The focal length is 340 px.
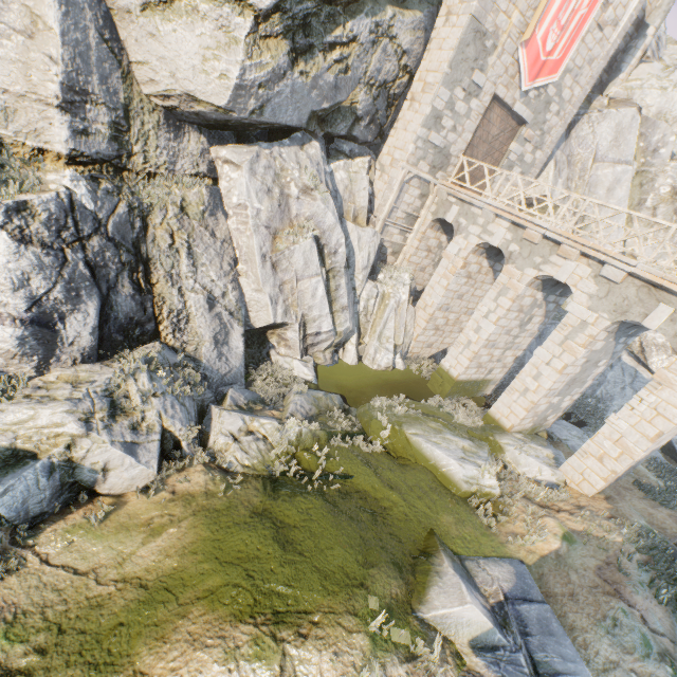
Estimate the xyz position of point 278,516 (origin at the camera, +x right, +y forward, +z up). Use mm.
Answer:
(-1304, 7383, -3888)

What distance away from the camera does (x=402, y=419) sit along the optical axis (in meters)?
11.4

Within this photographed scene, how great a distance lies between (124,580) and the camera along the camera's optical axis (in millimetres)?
5969

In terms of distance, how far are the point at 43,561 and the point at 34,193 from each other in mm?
7518

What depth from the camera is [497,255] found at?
15898mm

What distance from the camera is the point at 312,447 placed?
9.58m

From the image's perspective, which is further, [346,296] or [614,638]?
[346,296]

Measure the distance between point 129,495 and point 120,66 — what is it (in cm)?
1124

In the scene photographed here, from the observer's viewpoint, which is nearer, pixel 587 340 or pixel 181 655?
pixel 181 655

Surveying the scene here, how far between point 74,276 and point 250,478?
6374 millimetres

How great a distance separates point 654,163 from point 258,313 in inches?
1078

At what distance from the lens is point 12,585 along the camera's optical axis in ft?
18.5

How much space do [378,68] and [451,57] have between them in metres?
2.88

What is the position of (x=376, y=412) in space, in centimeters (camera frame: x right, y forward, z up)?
(134, 1208, -262)

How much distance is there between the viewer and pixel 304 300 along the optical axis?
13.1m

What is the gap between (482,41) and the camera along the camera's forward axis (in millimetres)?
13336

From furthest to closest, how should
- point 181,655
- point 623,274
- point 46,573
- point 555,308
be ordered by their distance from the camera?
point 555,308, point 623,274, point 46,573, point 181,655

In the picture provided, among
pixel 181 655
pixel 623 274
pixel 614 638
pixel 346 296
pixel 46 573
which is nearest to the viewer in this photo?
pixel 181 655

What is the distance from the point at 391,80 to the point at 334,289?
8924 mm

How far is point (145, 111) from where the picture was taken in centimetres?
994

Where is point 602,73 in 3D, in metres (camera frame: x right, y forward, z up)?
(16.22, 20.80, 16.28)

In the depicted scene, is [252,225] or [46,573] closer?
[46,573]

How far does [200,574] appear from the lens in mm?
6164
